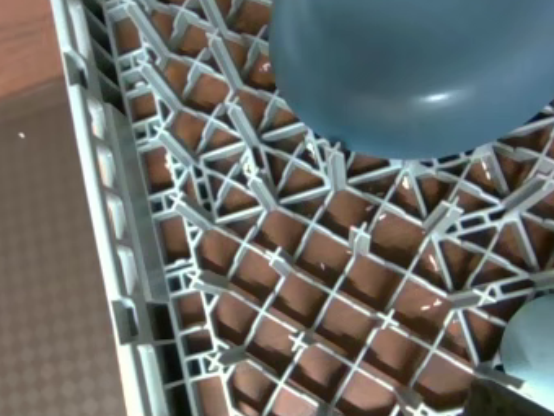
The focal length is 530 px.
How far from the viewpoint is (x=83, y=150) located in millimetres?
356

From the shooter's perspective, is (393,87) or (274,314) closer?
(393,87)

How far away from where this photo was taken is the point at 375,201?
0.404 m

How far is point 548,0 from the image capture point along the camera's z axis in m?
0.320

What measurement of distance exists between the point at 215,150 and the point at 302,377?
18.8 centimetres

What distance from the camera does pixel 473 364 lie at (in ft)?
1.240

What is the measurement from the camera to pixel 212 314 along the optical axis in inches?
16.04

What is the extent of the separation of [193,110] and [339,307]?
200mm

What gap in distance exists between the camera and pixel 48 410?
1.367 ft

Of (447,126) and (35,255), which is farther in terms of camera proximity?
(35,255)

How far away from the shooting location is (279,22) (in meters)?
0.368

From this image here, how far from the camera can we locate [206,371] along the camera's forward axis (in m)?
0.398

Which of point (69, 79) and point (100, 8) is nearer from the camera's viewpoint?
point (69, 79)

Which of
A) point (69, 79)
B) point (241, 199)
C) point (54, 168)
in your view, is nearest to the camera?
point (69, 79)

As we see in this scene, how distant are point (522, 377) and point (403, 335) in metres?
0.079

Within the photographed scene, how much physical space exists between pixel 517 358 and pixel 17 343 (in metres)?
0.384

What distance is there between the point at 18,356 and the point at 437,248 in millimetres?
354

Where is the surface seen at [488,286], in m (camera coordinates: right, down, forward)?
(0.140, 0.054, 0.382)

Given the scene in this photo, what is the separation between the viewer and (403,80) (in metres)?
0.326

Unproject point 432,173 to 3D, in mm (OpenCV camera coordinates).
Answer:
(110, -24, 407)

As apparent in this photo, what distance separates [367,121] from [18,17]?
38.7 cm

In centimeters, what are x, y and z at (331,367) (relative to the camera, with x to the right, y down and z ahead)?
(3.9, 11.7, 39.3)

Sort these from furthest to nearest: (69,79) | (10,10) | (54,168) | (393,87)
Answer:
(10,10), (54,168), (69,79), (393,87)
